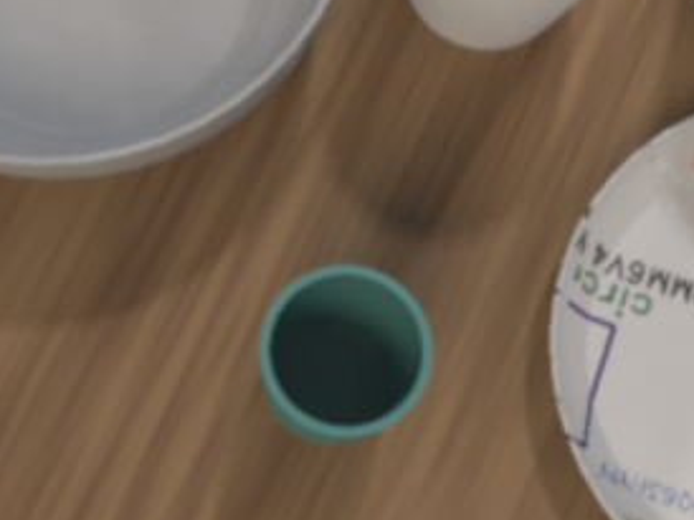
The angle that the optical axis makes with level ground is 76°.
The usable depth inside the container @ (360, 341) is 5.4 cm.
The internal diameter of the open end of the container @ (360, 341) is 3.6 cm.
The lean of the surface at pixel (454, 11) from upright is 8°.
